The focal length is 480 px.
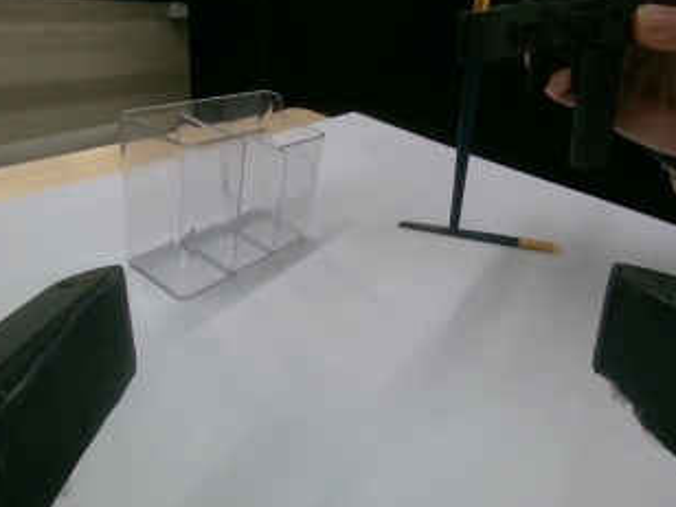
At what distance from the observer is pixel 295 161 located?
0.319m

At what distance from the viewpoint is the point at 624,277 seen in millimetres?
78

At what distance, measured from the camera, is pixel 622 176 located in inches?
30.62

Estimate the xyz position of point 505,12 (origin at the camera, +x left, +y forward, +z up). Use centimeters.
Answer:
(-8.0, 23.0, 11.6)

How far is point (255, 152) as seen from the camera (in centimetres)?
28.1

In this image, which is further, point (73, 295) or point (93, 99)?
point (93, 99)

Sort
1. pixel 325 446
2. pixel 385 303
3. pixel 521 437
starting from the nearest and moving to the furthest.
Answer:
pixel 325 446
pixel 521 437
pixel 385 303

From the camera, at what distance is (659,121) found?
0.303 m

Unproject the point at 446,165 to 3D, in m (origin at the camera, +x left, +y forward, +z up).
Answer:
(-0.130, 0.578, 0.105)

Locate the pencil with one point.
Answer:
(462, 152)

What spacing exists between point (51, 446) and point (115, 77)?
1730 mm

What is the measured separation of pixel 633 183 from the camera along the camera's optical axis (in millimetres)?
770

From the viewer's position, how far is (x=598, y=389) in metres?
0.292

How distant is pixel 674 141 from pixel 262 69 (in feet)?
3.652

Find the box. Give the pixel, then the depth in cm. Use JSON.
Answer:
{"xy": [218, 207], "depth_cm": 27.7}

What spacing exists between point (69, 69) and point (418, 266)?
1.452 meters

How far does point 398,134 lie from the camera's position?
0.652m

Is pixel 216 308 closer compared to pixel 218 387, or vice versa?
pixel 218 387

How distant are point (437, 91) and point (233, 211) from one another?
0.766 m
